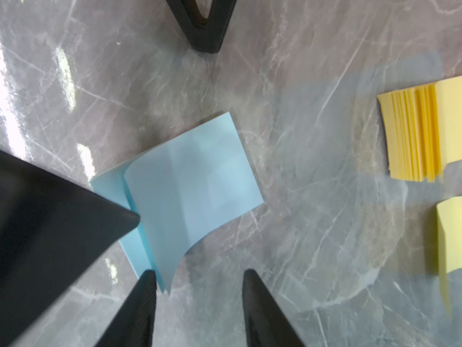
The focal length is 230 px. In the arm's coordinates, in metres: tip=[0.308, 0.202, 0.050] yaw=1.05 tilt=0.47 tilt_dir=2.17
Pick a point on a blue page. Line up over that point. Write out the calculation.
Blue page: at (192, 185)
Going straight down, the gripper lands at: (190, 249)
Error right in the picture ≈ 0.000 m
Error up in the picture ≈ 0.031 m
Picture right, in the arm's axes = (cos(yaw), sin(yaw)) = (cos(1.05), sin(1.05)) = (0.498, 0.867)
Picture up, in the arm's axes = (-sin(yaw), cos(yaw)) = (-0.867, 0.498)
Move = error right × picture right + error up × picture up = 0.000 × (0.498, 0.867) + 0.031 × (-0.867, 0.498) = (-0.027, 0.015) m
New position = tip + move = (0.308, 0.202) + (-0.027, 0.015) = (0.281, 0.217) m
Length of the move = √((-0.027)² + 0.015²) = 0.031 m
Lined up already (within 0.02 m)? 0.031 ≥ 0.02, so no
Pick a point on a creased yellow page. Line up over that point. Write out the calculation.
Creased yellow page: at (459, 92)
Going straight down, the gripper lands at: (190, 249)
Error right in the picture ≈ 0.179 m
Error up in the picture ≈ 0.083 m
Picture right, in the arm's axes = (cos(yaw), sin(yaw)) = (cos(1.05), sin(1.05)) = (0.498, 0.867)
Picture up, in the arm's axes = (-sin(yaw), cos(yaw)) = (-0.867, 0.498)
Move = error right × picture right + error up × picture up = 0.179 × (0.498, 0.867) + 0.083 × (-0.867, 0.498) = (0.017, 0.197) m
New position = tip + move = (0.308, 0.202) + (0.017, 0.197) = (0.325, 0.399) m
Length of the move = √(0.017² + 0.197²) = 0.198 m
Lined up already (within 0.02 m)? 0.198 ≥ 0.02, so no
